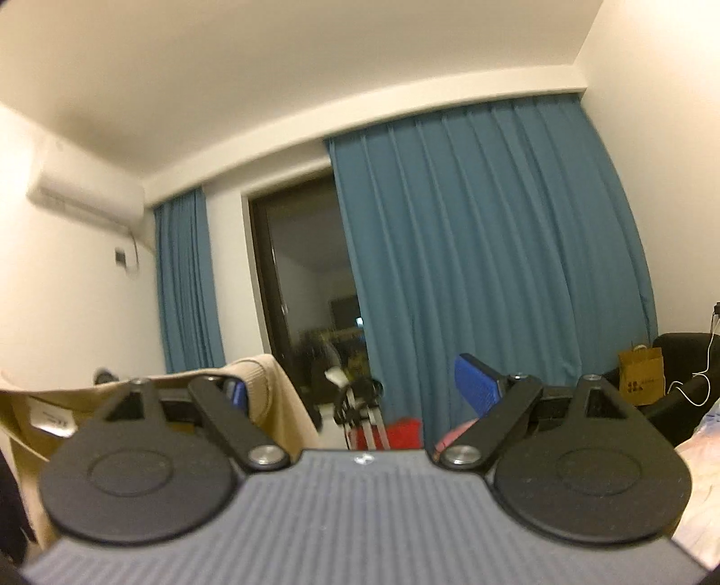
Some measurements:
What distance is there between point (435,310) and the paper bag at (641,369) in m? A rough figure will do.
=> 1.2 meters
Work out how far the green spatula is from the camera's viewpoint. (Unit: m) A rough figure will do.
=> Green spatula not visible
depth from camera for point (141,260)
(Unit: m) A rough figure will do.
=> 2.0 meters
